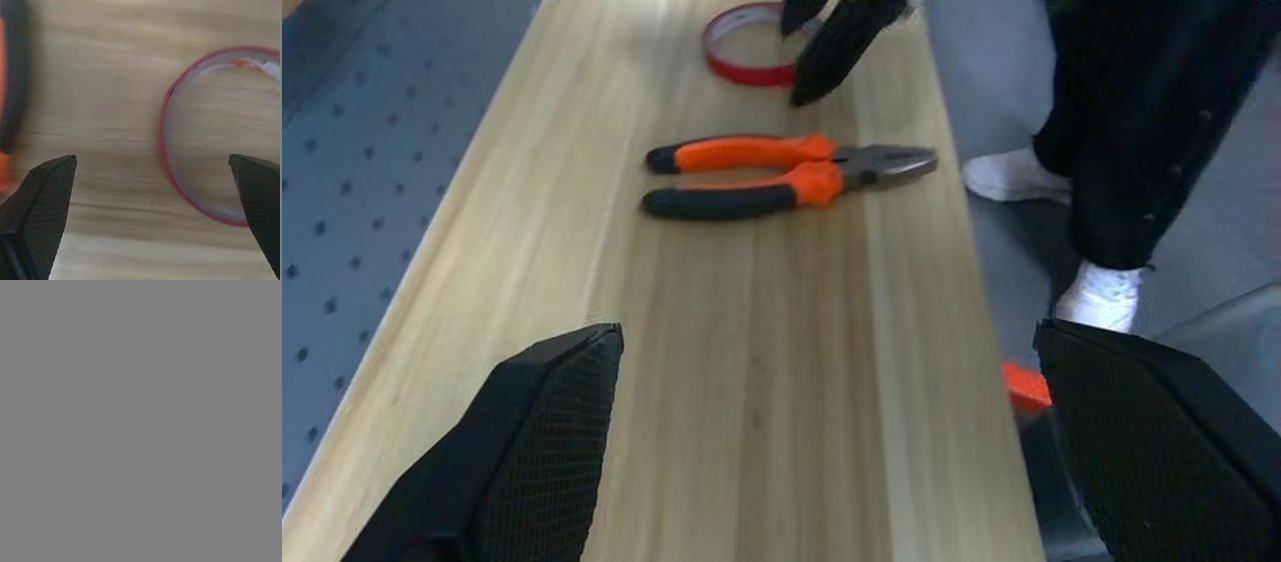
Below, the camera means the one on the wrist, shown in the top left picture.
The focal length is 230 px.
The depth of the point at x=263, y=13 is 139 millimetres.
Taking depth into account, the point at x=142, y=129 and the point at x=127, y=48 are 46 millimetres apart.
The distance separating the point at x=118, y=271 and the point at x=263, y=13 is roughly 170 millimetres.
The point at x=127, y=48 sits 128 millimetres from the camera.
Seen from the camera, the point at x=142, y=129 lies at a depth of 126 millimetres.
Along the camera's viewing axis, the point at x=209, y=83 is 132 millimetres out.
